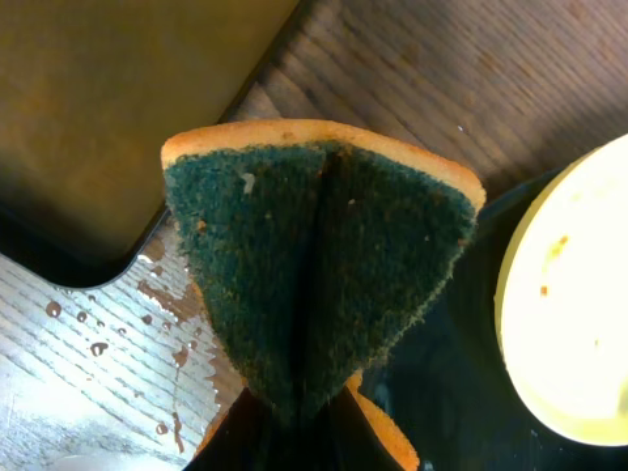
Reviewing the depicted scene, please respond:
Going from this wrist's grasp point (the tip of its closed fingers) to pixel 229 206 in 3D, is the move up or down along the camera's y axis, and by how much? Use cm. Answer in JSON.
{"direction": "up", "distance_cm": 3.9}

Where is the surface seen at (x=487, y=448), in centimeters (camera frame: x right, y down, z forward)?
(10.5, 13.0, 26.2)

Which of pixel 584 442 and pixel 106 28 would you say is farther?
pixel 584 442

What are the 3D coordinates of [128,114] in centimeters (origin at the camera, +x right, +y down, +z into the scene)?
(-9.3, -6.1, 20.8)

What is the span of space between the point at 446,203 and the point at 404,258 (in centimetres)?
1.1

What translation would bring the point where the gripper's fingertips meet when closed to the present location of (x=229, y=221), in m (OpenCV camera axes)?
(-0.008, -0.036, -0.028)

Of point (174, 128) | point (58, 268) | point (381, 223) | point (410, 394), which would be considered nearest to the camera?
point (381, 223)

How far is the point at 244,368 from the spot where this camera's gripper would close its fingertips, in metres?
0.03

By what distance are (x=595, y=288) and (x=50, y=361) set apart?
0.31 m

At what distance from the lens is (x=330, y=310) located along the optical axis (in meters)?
0.07

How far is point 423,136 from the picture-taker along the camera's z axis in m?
0.25

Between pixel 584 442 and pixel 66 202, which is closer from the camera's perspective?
pixel 66 202

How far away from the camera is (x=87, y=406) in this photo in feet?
0.71

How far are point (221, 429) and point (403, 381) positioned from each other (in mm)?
200

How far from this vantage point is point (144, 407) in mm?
222

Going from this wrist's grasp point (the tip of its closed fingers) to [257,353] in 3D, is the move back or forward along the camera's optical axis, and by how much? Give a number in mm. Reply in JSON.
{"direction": "back", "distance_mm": 23}

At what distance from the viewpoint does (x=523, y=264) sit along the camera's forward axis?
236 millimetres

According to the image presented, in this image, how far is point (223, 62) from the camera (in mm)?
217

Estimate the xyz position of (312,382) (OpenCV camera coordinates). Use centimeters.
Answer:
(0.0, 2.5, 7.3)

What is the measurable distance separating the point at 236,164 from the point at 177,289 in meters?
0.17

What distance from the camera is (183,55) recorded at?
212mm

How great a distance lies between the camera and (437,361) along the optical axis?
0.25m

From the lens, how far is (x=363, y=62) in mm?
235

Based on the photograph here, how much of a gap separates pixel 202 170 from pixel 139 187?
0.538 ft

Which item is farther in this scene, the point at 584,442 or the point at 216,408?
the point at 584,442

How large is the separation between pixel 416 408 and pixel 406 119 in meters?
0.17

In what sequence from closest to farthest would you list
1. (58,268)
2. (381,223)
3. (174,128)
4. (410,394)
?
(381,223), (58,268), (174,128), (410,394)
